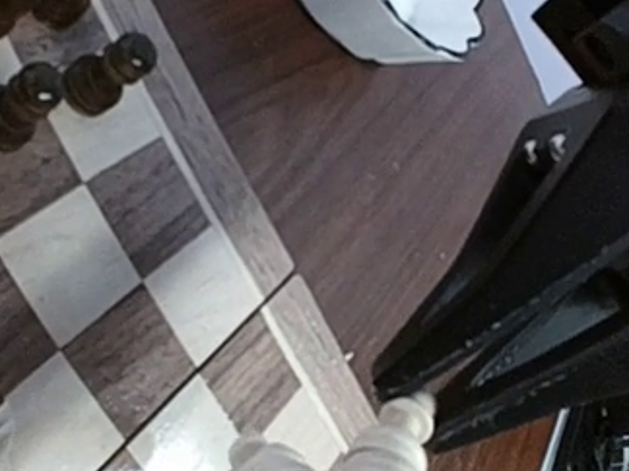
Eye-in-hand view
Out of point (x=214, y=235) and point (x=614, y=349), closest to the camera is point (x=614, y=349).
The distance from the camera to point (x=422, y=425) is 0.13 m.
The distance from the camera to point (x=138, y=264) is 0.17 m.
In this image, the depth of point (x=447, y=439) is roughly 0.13 m.
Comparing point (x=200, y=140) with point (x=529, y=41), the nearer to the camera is point (x=200, y=140).
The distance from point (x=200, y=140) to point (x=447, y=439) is 0.11 m.
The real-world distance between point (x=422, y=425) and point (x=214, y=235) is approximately 0.09 m.
